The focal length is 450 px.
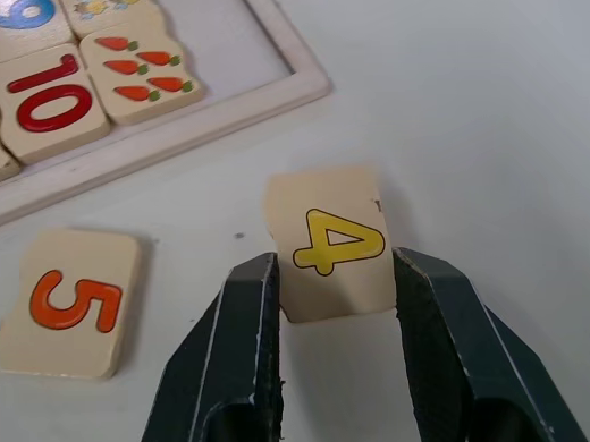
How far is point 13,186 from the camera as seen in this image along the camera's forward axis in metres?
0.118

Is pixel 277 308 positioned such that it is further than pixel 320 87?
No

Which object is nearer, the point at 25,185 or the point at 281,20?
the point at 25,185

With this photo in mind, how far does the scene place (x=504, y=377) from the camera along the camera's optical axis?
0.198 feet

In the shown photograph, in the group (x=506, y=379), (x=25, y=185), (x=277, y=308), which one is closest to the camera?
(x=506, y=379)

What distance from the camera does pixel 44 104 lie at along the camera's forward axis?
0.127 m

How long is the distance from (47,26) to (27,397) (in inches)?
4.40

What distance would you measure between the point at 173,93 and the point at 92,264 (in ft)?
0.179

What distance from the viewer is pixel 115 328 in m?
0.103

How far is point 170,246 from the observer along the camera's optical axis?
116mm

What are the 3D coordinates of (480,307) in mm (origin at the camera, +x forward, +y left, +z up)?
(71, -30, -14)

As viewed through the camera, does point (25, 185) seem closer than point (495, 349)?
No

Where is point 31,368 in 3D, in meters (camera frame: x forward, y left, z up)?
(0.099, 0.060, -0.034)

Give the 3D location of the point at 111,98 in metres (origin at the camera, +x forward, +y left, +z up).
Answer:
(0.129, 0.053, 0.036)

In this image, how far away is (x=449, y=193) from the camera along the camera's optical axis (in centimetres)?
12.5

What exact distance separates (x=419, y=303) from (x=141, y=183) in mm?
82

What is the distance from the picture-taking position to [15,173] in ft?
0.398

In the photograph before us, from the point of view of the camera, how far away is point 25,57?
0.445 feet

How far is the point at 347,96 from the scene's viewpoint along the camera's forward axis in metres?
0.139

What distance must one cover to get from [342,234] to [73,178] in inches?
2.95

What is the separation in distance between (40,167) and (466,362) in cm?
11.8

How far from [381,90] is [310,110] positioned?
24 millimetres

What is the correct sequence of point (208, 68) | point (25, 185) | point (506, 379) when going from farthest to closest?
point (208, 68) > point (25, 185) > point (506, 379)
